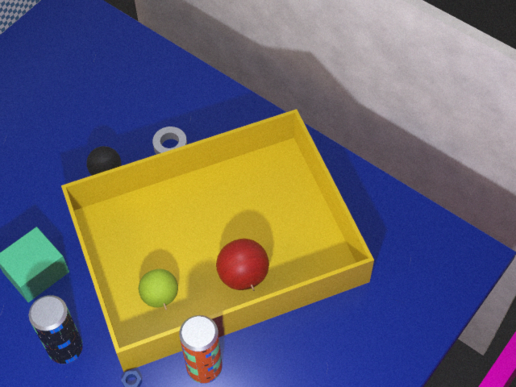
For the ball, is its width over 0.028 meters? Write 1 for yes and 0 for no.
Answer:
1
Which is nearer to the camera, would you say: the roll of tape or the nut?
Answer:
It looks like the nut is nearer.
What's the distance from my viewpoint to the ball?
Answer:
It's 1.51 meters away.
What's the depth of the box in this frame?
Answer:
Estimated at 1.41 meters.
